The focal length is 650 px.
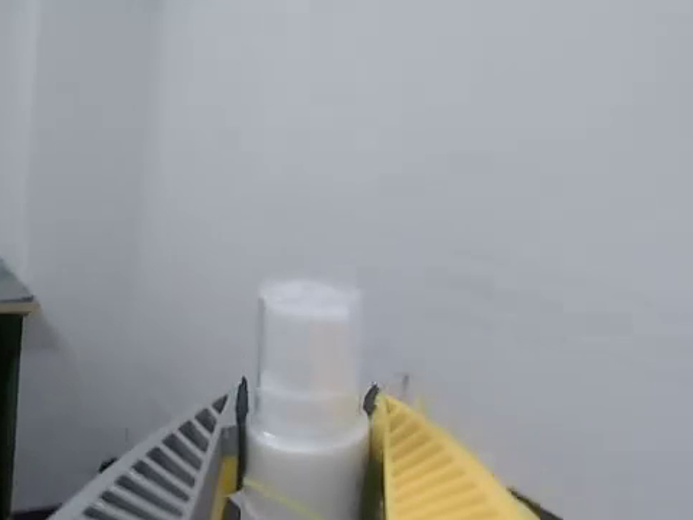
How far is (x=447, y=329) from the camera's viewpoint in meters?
0.762

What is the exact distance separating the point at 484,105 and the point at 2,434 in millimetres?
1448

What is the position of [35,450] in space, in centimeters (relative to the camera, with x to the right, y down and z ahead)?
(-77.3, 47.2, 158.2)

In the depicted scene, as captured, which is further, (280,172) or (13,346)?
(13,346)

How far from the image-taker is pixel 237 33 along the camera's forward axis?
3.608ft

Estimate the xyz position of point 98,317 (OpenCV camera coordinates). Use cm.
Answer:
(-57.4, 13.3, 149.0)

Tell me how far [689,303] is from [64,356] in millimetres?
1389

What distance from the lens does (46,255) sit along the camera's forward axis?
1519 millimetres

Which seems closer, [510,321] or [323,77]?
[510,321]

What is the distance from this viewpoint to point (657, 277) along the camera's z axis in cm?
59.6

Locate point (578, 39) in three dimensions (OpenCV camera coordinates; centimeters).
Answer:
(22.3, -21.2, 65.3)

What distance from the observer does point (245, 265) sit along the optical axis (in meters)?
1.075

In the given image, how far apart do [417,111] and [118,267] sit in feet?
3.072

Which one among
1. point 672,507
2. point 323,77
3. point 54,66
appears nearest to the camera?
point 672,507

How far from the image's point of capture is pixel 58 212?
149.8 centimetres

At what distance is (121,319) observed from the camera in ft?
4.786

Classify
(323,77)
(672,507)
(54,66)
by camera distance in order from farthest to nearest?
1. (54,66)
2. (323,77)
3. (672,507)

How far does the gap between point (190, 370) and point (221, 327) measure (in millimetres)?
142

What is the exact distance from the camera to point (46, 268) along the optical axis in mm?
1523

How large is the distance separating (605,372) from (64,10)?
1.362 m

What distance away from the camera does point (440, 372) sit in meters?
0.771

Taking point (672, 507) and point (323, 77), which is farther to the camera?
point (323, 77)

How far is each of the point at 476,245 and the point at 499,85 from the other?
17.2 centimetres
